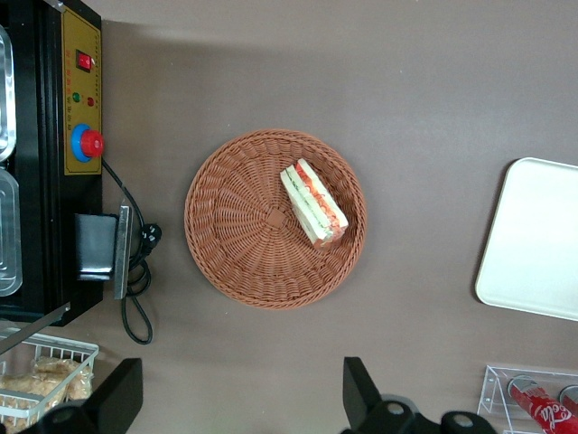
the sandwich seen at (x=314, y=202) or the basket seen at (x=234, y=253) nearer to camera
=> sandwich
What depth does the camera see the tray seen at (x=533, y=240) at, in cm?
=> 60.9
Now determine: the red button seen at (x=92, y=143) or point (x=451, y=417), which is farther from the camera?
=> red button seen at (x=92, y=143)
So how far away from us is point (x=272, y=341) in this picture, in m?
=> 0.648
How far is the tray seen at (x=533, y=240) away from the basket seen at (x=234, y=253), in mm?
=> 522
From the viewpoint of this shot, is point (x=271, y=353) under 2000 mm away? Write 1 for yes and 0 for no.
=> 1
